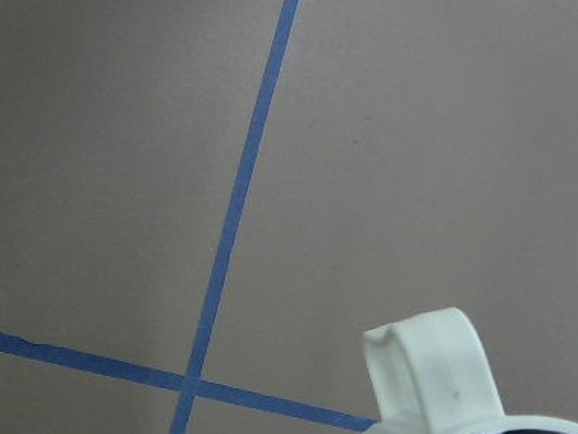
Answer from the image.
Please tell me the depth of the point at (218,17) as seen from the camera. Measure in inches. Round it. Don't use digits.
eighteen inches
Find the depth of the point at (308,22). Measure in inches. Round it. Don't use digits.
nineteen inches
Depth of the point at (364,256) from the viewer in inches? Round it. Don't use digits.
nineteen inches
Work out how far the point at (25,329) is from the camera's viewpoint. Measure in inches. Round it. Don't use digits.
fifteen inches
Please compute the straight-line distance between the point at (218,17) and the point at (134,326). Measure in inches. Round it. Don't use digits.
eight inches
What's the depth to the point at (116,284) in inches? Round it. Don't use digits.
sixteen inches
